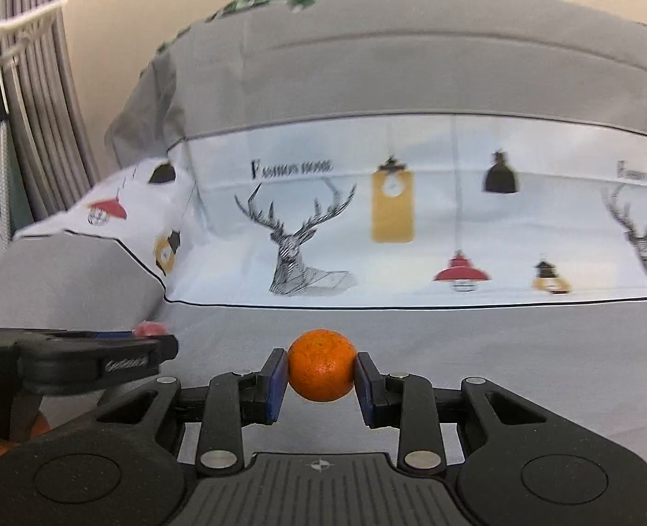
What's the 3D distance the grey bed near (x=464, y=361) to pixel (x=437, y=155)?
The distance is about 304 mm.
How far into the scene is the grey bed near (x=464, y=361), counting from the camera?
That's 350 mm.
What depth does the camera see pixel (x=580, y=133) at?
About 419 mm.
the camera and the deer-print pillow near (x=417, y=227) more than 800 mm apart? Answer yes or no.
no
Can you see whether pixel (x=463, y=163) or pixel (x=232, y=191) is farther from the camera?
Pixel (x=232, y=191) lies farther out.
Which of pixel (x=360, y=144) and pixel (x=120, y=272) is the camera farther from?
Looks like pixel (x=360, y=144).
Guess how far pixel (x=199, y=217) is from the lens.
578 mm or so.
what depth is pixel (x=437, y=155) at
Pixel (x=437, y=155) sits about 488 mm away.
